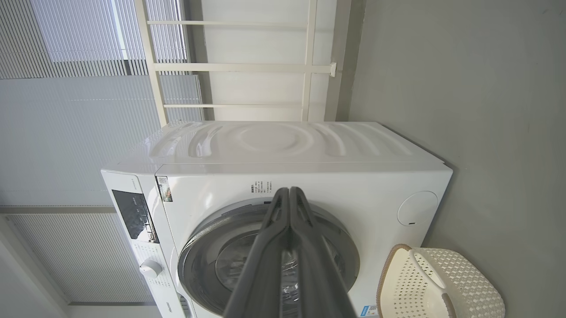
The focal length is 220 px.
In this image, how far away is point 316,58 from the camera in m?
1.108

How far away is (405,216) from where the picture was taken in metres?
0.529

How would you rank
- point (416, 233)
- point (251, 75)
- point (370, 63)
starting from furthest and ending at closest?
point (251, 75) > point (370, 63) > point (416, 233)

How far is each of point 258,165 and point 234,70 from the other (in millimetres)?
738

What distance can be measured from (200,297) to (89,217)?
1.407 metres

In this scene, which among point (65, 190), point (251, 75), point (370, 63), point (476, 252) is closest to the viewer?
point (476, 252)

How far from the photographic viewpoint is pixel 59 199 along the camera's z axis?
54.50 inches

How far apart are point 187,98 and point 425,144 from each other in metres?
1.073

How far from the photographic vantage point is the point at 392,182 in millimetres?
476

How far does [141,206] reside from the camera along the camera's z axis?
1.586 feet

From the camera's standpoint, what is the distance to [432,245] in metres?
0.566

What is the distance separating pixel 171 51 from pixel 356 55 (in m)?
0.884

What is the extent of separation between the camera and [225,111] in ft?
3.848

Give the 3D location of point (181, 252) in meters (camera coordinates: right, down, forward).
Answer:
(-0.232, 0.216, 0.503)

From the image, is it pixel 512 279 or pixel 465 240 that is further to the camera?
pixel 465 240

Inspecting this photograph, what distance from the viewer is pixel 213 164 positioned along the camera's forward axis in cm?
47.6

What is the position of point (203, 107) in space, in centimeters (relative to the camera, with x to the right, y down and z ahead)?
(-41.7, -27.0, 115.0)

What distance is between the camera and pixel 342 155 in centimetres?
51.4

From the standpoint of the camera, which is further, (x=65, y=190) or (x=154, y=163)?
(x=65, y=190)

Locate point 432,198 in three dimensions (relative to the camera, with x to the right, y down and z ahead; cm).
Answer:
(35.2, 9.1, 50.7)

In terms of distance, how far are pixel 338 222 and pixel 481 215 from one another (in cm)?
29.0

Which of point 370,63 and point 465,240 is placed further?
point 370,63

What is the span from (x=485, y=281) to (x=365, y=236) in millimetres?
239
